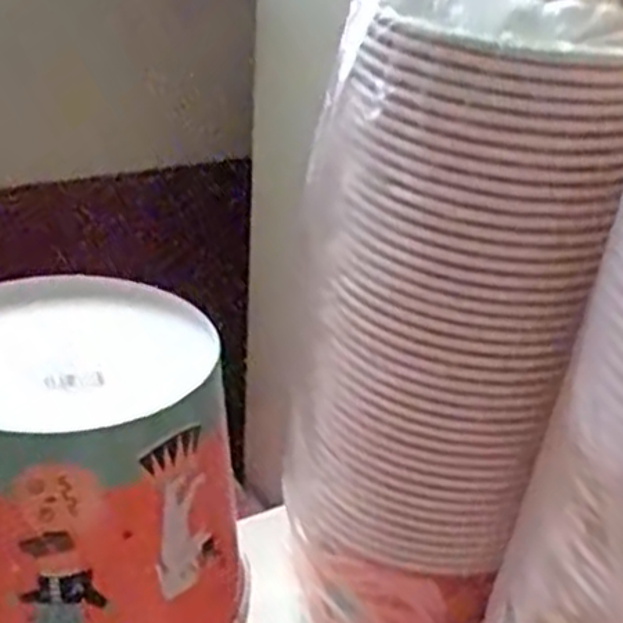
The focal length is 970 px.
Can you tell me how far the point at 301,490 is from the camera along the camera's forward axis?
62.0 cm

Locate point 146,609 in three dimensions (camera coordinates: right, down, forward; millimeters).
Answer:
(-68, 123, 394)

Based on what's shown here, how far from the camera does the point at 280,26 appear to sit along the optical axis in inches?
49.57

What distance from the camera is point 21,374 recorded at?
448mm

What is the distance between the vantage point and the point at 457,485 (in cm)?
53.7

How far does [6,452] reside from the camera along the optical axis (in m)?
0.35

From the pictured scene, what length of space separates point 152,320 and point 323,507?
194mm

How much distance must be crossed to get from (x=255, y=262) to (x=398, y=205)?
0.76 meters

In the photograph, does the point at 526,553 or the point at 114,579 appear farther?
the point at 526,553

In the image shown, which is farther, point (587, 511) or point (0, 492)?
point (587, 511)

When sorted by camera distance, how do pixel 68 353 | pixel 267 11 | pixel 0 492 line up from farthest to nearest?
pixel 267 11, pixel 68 353, pixel 0 492

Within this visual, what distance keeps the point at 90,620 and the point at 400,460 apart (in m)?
0.21

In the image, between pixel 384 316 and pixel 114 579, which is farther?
pixel 384 316

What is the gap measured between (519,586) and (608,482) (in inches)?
3.85

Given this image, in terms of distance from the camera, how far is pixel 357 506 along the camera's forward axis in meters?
0.57

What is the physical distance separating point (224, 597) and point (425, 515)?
15.8 centimetres

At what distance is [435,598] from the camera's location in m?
0.58

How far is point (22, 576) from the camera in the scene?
1.237 ft

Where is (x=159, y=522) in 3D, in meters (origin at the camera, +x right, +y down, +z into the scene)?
(-0.061, 0.085, 0.385)

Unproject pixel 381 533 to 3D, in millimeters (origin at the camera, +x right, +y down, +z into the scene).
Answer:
(41, 131, 564)

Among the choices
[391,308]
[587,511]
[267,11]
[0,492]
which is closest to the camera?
[0,492]

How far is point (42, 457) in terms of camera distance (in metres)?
0.35

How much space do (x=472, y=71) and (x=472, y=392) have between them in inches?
6.59
